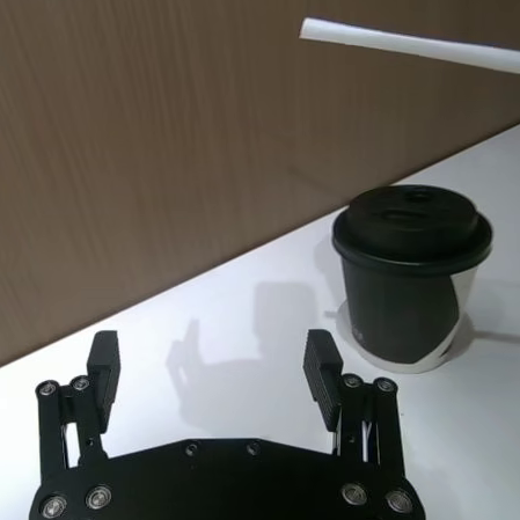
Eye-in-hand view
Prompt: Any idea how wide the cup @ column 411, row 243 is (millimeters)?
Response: Approx. 79 millimeters.

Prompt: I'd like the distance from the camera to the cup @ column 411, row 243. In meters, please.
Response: Approx. 0.240 meters.

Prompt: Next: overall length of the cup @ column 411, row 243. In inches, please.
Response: Approx. 4.7 inches.

